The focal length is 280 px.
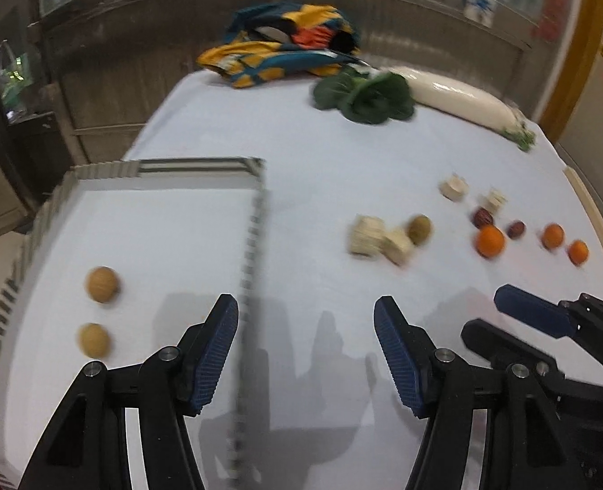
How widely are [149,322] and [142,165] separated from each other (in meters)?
0.156

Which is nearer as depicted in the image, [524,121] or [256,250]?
[256,250]

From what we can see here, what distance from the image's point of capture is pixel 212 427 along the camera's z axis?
0.136m

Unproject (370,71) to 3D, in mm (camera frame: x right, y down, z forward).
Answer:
(131, -327, 435)

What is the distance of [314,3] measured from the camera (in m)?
0.438

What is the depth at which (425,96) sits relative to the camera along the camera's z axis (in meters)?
0.405

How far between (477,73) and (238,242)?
0.730 metres

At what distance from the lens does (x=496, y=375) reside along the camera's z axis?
6.6 centimetres

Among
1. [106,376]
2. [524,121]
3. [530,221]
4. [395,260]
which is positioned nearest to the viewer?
[106,376]

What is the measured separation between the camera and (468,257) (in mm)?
228

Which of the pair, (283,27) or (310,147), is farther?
(283,27)

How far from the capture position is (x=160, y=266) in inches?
7.89

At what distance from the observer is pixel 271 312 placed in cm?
18.9

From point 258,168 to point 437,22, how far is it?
23.75 inches

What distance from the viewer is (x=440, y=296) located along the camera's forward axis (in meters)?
0.203

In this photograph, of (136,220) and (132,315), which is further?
(136,220)

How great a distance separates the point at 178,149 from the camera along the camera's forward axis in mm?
297

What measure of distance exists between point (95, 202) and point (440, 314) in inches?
13.84

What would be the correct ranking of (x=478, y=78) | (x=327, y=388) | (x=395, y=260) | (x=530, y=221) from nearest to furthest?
(x=327, y=388)
(x=395, y=260)
(x=530, y=221)
(x=478, y=78)

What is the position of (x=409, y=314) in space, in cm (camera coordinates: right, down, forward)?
(8.2, 5.3, 19.3)

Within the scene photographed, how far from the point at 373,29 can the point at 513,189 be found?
0.474 meters

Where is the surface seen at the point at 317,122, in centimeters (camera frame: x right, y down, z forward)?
(2.2, -16.6, 34.7)

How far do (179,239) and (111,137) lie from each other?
35.20 inches
